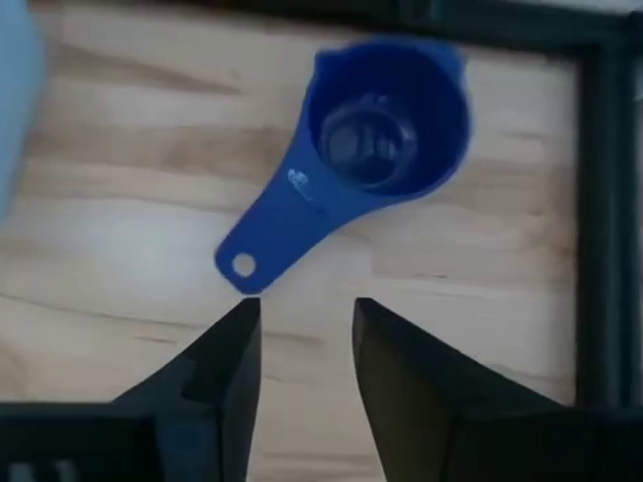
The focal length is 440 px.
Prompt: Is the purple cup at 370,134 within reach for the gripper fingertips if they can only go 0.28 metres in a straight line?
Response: yes

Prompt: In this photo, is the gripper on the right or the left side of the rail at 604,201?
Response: left

